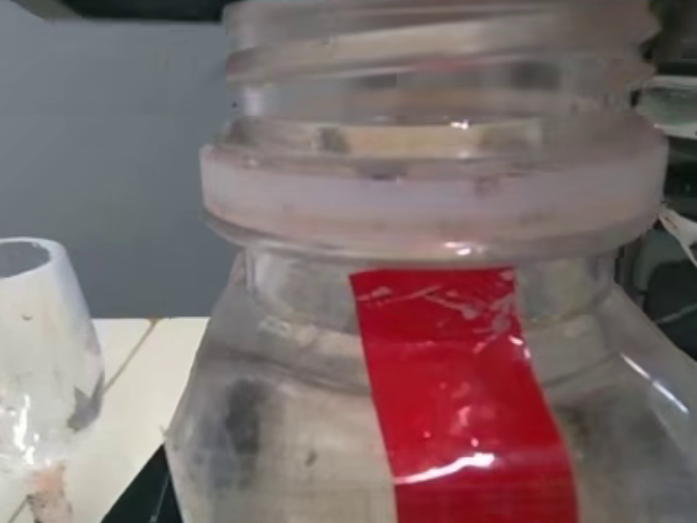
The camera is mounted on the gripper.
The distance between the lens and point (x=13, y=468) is 26.0 cm.
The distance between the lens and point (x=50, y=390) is 25.6 cm.
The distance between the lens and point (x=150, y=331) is 57.2 cm.
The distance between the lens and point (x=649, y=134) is 6.7 cm.
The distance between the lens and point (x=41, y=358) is 25.1 cm.
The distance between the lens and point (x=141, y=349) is 54.1 cm.
